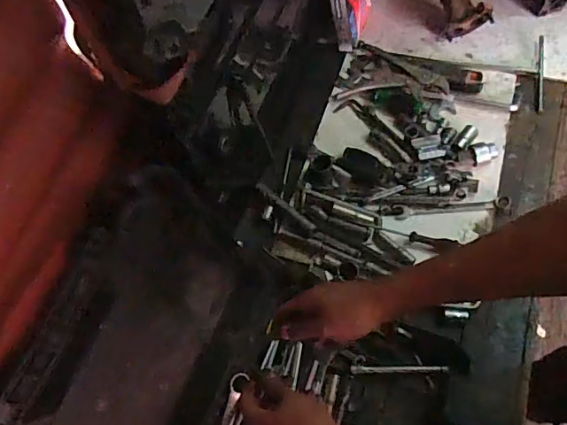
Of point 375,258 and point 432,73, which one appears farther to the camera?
point 432,73

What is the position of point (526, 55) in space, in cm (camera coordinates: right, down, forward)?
(52.0, -33.7, 103.3)

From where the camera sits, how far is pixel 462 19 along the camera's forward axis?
106.9cm

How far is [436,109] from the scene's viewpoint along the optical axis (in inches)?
38.64

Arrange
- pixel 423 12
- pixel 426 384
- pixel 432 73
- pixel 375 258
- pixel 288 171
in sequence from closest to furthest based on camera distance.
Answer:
pixel 426 384 < pixel 375 258 < pixel 288 171 < pixel 432 73 < pixel 423 12

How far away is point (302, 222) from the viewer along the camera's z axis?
2.892ft

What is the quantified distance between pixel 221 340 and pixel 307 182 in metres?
0.323

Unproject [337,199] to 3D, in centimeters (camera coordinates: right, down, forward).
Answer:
(9.9, -2.3, 89.3)

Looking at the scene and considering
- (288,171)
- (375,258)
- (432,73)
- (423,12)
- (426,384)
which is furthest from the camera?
(423,12)

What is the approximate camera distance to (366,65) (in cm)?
106.6

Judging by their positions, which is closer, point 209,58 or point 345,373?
point 345,373

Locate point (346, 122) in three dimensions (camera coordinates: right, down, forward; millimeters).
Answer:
(128, -182, 991)

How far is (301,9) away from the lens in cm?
102.6

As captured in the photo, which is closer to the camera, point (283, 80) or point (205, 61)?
point (205, 61)

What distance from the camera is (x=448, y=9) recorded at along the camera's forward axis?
3.490ft

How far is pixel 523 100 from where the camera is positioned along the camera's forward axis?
97.6 cm

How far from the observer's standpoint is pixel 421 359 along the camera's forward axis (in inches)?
29.31

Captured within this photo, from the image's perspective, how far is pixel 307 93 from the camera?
1177mm

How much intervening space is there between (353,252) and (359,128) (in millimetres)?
274

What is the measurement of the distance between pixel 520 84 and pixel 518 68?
45mm

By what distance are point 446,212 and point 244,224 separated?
36.3 centimetres

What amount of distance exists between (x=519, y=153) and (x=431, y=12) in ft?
1.412

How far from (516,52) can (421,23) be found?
219 millimetres
